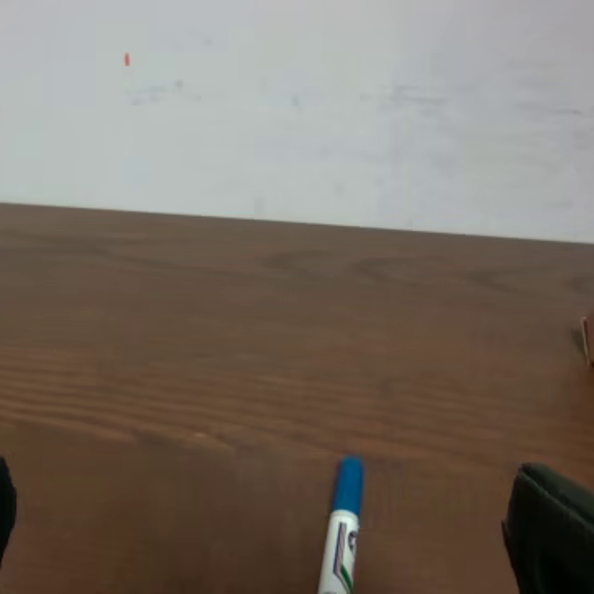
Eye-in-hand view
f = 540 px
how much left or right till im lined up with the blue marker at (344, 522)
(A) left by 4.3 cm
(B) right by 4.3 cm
(B)
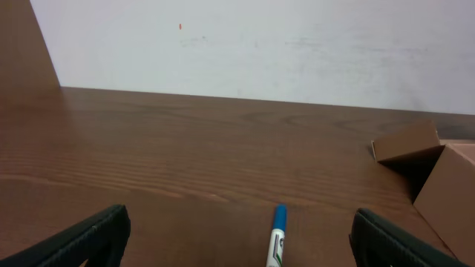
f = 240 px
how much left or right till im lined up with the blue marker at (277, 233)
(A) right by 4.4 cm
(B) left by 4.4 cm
(A)
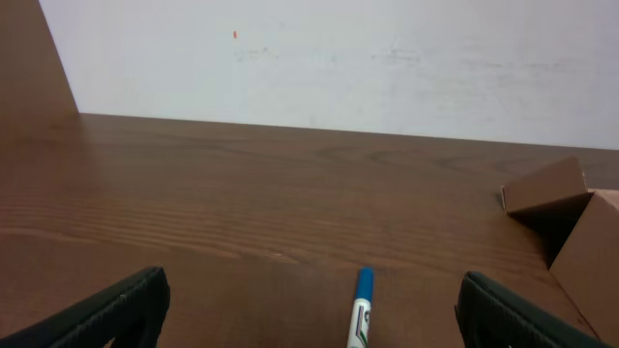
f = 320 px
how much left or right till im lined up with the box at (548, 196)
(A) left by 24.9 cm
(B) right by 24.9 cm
(B)
